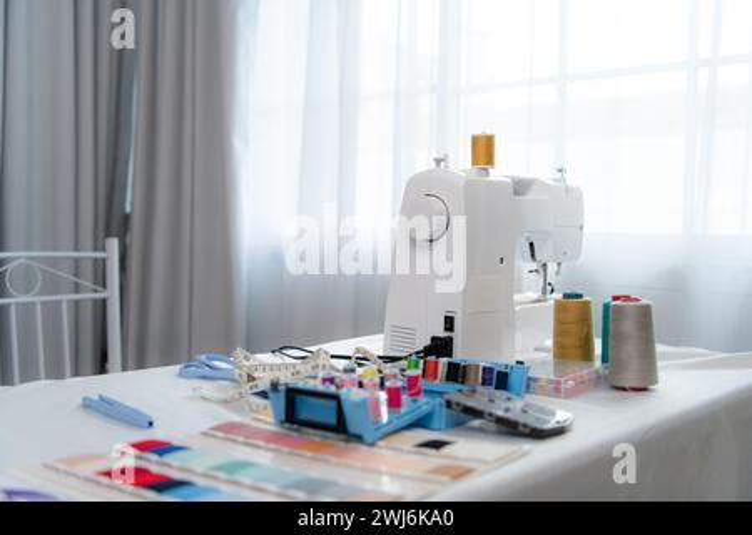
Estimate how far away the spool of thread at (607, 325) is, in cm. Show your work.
Edge pixels: (624, 294), (601, 364)
Actual size across the line of sight ≈ 10.8 cm
Apparent size = √((624 − 601)² + (364 − 294)²) = 74 px
Focal length ≈ 720 px
Distance from the camera = focal length × actual size / apparent size = 720 × 10.8 / 74 = 105.1 cm
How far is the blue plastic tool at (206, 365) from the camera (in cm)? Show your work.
Edge pixels: (179, 367), (235, 370)
Actual size across the line of sight ≈ 8.5 cm
Apparent size = √((235 − 179)² + (370 − 367)²) = 56 px
Distance from the camera = focal length × actual size / apparent size = 720 × 8.5 / 56 = 109.3 cm
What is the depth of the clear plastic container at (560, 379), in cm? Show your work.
Edge pixels: (528, 377), (599, 380)
Actual size across the line of sight ≈ 9.7 cm
Apparent size = √((599 − 528)² + (380 − 377)²) = 71 px
Distance from the camera = focal length × actual size / apparent size = 720 × 9.7 / 71 = 98.4 cm
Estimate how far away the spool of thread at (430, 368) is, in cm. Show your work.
Edge pixels: (431, 356), (430, 381)
Actual size across the line of sight ≈ 3.1 cm
Apparent size = √((431 − 430)² + (381 − 356)²) = 25 px
Distance from the camera = focal length × actual size / apparent size = 720 × 3.1 / 25 = 89.3 cm
